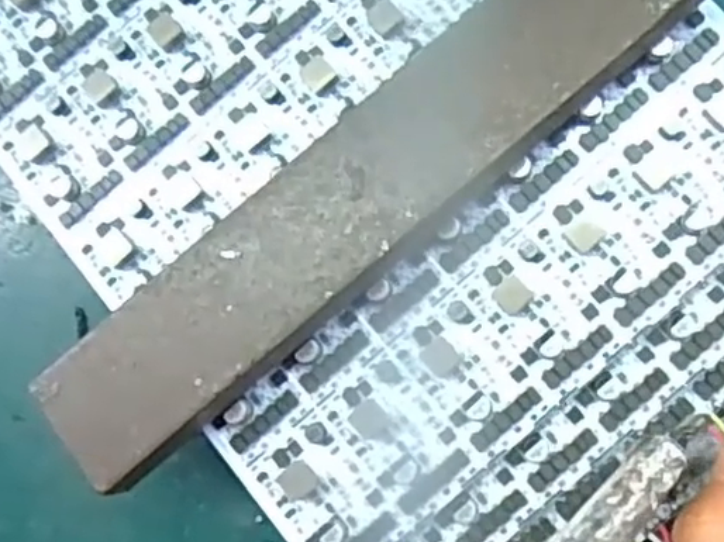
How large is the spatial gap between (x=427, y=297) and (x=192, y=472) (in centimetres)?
9.3

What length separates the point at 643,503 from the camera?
0.598ft

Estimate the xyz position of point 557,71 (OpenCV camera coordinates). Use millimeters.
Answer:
(47, -49, 202)

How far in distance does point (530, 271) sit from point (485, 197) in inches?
0.90

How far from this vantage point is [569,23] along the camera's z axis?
20.4 cm

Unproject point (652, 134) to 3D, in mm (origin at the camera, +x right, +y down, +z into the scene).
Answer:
(76, -36, 217)

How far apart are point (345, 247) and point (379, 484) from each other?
0.207 ft

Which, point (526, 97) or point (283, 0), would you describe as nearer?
point (526, 97)

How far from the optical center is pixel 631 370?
0.22 metres

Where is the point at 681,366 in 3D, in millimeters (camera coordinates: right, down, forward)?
(83, 25, 215)

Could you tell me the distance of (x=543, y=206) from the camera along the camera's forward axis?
220 mm

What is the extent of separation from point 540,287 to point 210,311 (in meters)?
0.08

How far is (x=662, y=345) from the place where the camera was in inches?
8.56

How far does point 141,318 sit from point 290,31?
89mm

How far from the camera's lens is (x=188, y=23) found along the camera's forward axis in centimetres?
24.2

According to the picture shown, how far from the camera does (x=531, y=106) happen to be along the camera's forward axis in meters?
0.20

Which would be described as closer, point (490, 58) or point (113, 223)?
point (490, 58)

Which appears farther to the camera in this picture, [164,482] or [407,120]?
[164,482]

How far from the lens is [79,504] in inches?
10.38

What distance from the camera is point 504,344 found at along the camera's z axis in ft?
0.71
